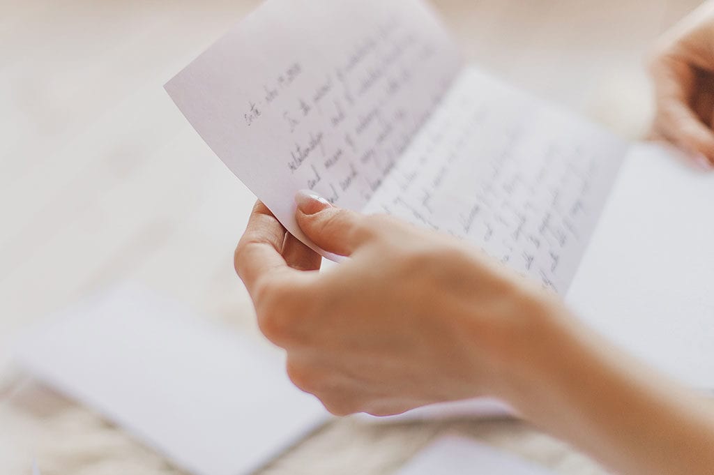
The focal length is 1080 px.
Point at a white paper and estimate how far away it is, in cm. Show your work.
Pixel: (505, 177)
Opposite edges: (407, 149), (604, 203)
Size in the image = sqrt((604 - 407)^2 + (203 - 149)^2) = 204 px
Real size ≈ 8.5 cm
Distance from the camera = focal length * real size / size in the image = 1080 * 8.5 / 204 = 45.0 cm
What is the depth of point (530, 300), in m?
0.315
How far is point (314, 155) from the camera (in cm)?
39.4
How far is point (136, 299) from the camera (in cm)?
53.2
